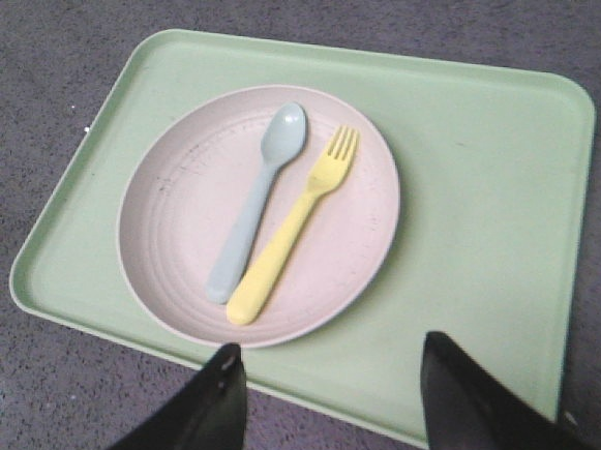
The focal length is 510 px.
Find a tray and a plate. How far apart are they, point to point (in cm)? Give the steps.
Tray: at (497, 207), depth ≈ 34.4 cm
Plate: at (341, 260), depth ≈ 34.7 cm
Offset across the image ≈ 11.0 cm
Depth offset = 34.7 - 34.4 = 0.3 cm
Distance = √(offset across the image² + depth offset²) = √(11.0² + 0.3²) = 11.0 cm
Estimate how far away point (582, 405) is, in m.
0.288
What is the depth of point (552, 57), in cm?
38.9
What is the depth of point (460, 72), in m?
0.388
